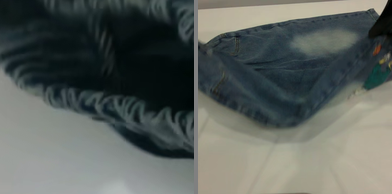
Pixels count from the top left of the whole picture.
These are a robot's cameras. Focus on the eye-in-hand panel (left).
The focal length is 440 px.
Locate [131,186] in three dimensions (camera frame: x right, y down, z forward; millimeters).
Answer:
(17, 46, 221)

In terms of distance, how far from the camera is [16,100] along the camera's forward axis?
0.20 metres

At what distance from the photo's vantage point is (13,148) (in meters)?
0.20

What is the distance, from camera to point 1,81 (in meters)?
0.20

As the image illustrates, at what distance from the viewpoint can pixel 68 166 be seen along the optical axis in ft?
0.69

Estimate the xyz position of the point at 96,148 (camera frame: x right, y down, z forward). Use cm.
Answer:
(0.0, 2.5, 21.5)

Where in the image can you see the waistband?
(184, 132)

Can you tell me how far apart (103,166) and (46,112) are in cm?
3.9

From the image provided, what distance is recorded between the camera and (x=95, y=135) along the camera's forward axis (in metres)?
0.21

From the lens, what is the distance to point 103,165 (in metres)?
0.22

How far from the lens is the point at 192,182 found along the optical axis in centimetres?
23.1

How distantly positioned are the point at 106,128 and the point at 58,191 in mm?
38

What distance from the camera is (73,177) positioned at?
21.3cm

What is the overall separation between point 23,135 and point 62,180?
29 millimetres
